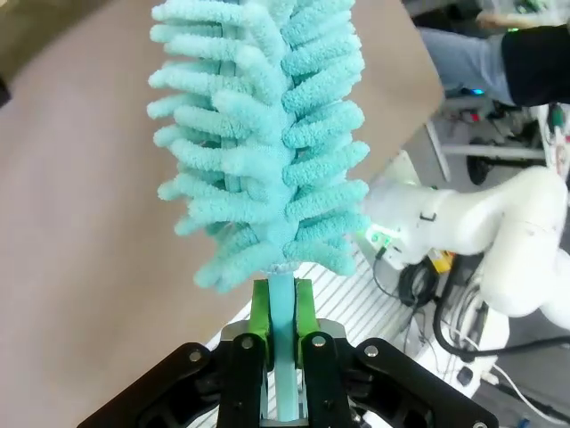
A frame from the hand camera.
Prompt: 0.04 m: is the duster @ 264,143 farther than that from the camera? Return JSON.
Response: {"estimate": true}

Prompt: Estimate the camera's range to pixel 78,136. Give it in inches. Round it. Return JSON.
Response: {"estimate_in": 12}

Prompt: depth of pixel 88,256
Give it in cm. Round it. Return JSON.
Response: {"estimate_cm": 32}

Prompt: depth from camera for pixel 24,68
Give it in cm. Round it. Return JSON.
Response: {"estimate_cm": 25}

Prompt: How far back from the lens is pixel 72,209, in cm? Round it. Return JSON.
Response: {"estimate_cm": 31}

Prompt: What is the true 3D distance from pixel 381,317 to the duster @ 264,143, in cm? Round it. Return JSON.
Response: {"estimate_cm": 72}

